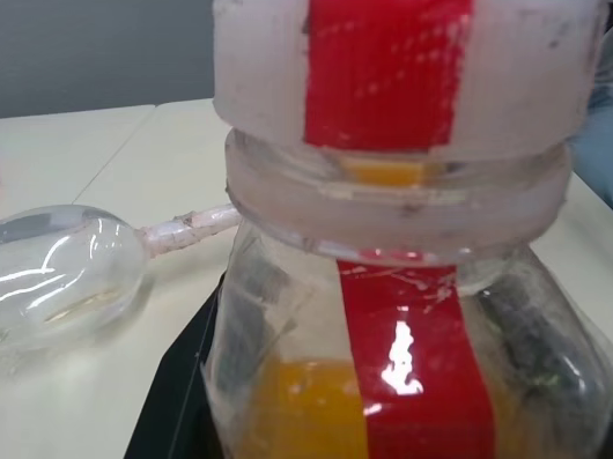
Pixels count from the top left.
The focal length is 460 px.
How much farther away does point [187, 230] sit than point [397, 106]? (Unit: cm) 15.4
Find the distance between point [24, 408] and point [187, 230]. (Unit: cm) 10.2
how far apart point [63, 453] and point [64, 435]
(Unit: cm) 0.8
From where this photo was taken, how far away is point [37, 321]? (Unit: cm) 20.6
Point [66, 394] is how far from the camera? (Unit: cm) 19.9
